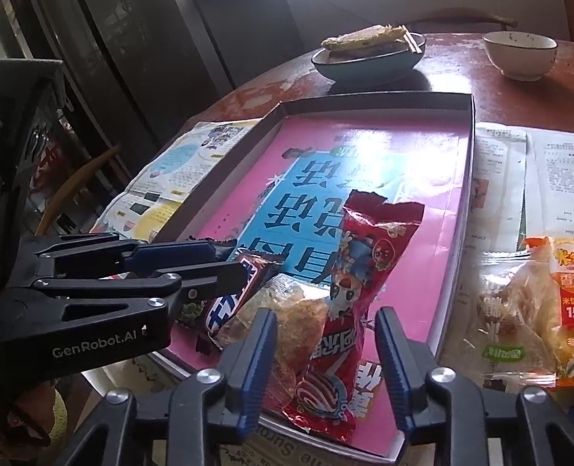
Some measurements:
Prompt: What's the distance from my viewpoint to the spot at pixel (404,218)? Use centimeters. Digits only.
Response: 12.7

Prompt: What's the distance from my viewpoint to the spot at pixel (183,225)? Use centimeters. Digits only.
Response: 27.2

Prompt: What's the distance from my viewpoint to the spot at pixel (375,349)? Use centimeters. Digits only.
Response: 15.0

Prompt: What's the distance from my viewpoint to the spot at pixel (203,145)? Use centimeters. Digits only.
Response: 46.9

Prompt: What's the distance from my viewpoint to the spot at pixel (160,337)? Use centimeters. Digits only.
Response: 10.8

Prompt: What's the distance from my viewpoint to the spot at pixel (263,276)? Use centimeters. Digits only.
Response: 19.9

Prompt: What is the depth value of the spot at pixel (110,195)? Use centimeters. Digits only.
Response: 164.7

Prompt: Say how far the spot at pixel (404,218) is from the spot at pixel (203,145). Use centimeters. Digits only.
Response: 40.9

